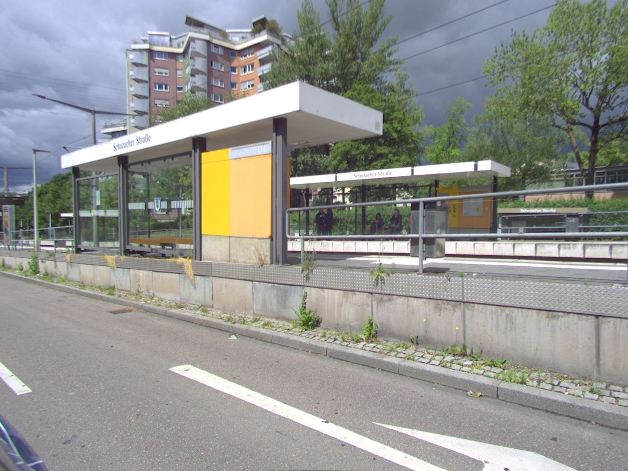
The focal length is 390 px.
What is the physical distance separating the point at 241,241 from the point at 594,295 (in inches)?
200

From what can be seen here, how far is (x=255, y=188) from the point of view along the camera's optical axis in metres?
6.58

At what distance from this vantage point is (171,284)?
8464 millimetres

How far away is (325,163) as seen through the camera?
36281mm

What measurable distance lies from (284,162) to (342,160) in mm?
30495

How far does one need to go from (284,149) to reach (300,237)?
1.38 meters

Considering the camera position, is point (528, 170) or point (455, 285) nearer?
point (455, 285)

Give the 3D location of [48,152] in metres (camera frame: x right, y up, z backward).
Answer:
(-10.89, 3.29, -16.00)

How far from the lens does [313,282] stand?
18.7 ft

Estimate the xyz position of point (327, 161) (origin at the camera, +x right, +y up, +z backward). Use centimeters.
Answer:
(127, 671, -3634)

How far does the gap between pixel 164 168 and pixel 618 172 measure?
5008 cm

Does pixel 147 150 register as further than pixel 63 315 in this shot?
Yes

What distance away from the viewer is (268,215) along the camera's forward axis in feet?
20.9

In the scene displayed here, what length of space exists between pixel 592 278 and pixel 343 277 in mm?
2791

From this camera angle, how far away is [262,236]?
21.3 ft

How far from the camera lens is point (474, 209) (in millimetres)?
14782

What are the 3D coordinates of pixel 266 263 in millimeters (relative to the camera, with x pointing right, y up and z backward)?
(-778, -455, -6421)

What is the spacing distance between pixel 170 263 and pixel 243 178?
2.88 meters

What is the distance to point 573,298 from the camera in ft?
11.8

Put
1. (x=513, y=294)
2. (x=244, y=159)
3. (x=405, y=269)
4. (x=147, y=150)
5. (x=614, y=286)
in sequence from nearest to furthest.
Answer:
(x=614, y=286), (x=513, y=294), (x=405, y=269), (x=244, y=159), (x=147, y=150)

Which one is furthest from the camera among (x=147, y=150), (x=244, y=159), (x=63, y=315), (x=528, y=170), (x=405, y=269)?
(x=528, y=170)

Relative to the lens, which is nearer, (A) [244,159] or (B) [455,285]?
(B) [455,285]

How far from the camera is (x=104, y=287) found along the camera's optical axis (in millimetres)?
10770
